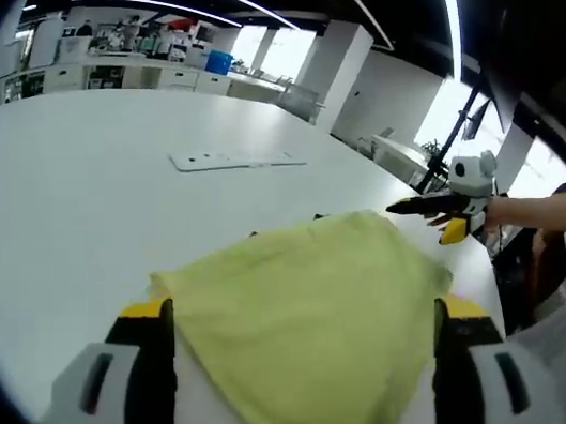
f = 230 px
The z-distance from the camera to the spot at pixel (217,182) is 30.5 cm.
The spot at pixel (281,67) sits 510.2 cm from the camera.
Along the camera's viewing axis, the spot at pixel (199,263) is 18.0 cm out.
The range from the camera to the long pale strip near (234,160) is 37.6 cm.
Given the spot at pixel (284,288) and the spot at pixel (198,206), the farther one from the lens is the spot at pixel (198,206).
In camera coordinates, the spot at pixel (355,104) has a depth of 465.2 cm.
